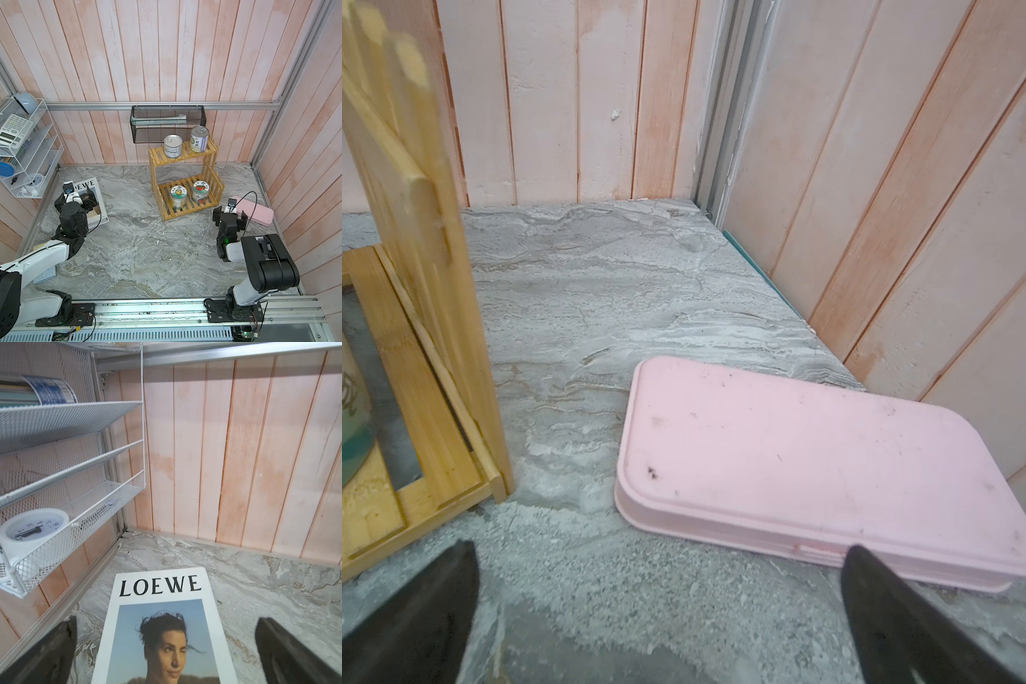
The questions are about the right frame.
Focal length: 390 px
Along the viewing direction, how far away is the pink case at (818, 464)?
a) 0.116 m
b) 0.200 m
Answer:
b) 0.200 m
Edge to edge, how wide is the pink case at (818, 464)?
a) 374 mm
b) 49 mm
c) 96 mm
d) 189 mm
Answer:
c) 96 mm
